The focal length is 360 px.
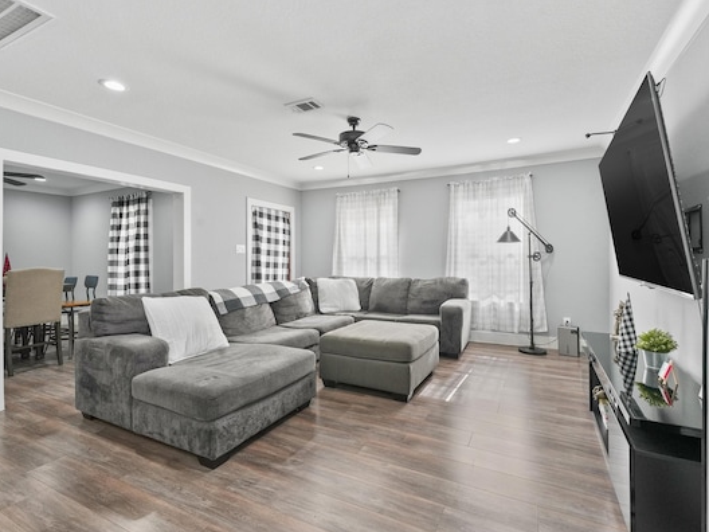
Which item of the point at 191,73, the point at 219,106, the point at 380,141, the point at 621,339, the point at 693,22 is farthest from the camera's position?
the point at 380,141

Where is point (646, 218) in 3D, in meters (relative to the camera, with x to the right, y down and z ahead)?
(1.33, -0.22, 1.57)

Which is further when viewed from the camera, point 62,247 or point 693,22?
point 62,247

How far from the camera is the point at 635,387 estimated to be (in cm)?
160

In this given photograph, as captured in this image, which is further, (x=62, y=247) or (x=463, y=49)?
(x=62, y=247)

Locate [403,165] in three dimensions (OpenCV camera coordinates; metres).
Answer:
(0.71, -1.42, 4.98)

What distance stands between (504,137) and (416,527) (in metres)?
3.65

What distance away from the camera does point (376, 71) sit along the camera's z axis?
246 centimetres

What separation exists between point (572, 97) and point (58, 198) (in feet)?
26.7

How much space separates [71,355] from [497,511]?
16.9 ft

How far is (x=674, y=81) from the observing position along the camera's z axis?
193 cm

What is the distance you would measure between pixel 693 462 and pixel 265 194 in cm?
543

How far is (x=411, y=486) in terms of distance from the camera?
5.95 feet

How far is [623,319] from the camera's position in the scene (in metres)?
2.13

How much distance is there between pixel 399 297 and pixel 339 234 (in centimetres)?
167

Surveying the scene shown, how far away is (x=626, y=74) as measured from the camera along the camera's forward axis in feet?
8.01

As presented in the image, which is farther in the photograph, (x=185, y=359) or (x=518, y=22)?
(x=185, y=359)

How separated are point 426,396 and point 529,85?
2.61 metres

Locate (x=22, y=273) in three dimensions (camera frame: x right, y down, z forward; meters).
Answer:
(-3.49, 0.07, 3.89)

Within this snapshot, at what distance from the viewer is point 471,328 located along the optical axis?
16.2ft

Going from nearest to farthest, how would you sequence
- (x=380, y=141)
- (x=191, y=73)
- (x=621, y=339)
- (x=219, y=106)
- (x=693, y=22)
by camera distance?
1. (x=693, y=22)
2. (x=621, y=339)
3. (x=191, y=73)
4. (x=219, y=106)
5. (x=380, y=141)

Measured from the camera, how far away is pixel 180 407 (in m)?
2.08

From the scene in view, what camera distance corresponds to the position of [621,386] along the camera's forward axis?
1625 millimetres
